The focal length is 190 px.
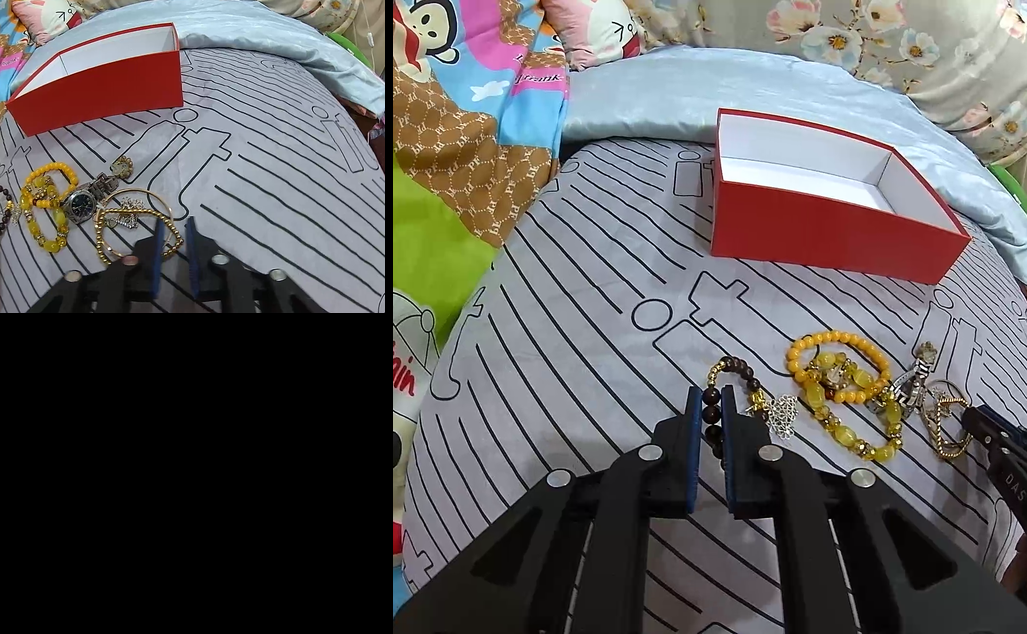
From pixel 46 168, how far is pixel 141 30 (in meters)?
0.27

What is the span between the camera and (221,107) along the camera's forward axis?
0.20 meters

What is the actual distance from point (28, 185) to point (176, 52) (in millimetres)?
195

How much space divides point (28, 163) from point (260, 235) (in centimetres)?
25.6

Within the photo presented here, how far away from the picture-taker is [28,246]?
0.10m

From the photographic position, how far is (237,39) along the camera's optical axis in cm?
31.6

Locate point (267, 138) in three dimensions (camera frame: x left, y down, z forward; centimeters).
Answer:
(-7.3, -1.9, 17.3)

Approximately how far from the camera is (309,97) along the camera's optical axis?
0.23 meters

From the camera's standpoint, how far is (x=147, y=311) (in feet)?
0.28

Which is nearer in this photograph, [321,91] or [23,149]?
[23,149]

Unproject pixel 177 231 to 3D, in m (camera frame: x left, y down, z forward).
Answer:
(0.010, 0.051, 0.121)

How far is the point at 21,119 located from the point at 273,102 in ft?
1.07

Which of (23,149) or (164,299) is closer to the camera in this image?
(164,299)

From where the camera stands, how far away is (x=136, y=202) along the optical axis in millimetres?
135

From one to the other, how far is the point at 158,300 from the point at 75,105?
0.676 feet

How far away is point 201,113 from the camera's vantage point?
19.6 centimetres

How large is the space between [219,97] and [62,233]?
0.687 feet

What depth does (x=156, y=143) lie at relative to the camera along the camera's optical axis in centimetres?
17.1

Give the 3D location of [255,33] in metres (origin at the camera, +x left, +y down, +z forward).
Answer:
(-0.148, -0.282, 0.346)

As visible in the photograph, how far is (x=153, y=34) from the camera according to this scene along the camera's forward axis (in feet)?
0.92

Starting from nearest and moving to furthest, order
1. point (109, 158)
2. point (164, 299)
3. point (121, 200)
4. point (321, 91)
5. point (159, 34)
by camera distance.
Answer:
point (164, 299) < point (121, 200) < point (109, 158) < point (321, 91) < point (159, 34)

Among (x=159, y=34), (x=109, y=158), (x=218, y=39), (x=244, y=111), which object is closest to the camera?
(x=109, y=158)

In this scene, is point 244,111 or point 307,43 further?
point 307,43
